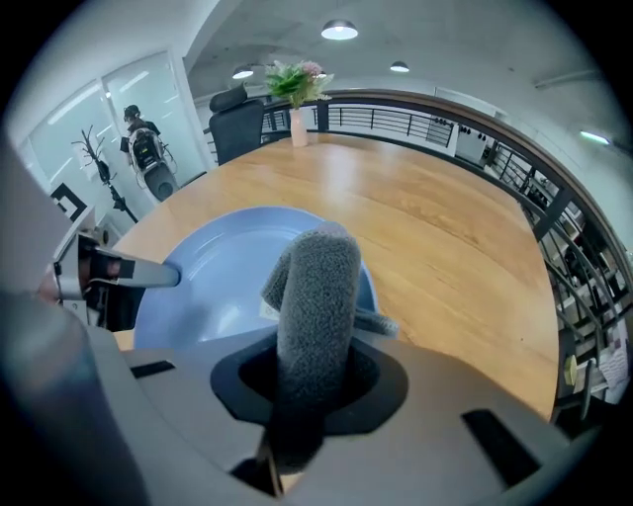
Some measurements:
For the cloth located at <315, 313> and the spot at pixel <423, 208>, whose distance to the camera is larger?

spot at pixel <423, 208>

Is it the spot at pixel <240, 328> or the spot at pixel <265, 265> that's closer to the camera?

spot at pixel <240, 328>

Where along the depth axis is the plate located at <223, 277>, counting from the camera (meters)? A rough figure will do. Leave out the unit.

0.16

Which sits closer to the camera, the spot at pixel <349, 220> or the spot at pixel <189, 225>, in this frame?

spot at pixel <349, 220>

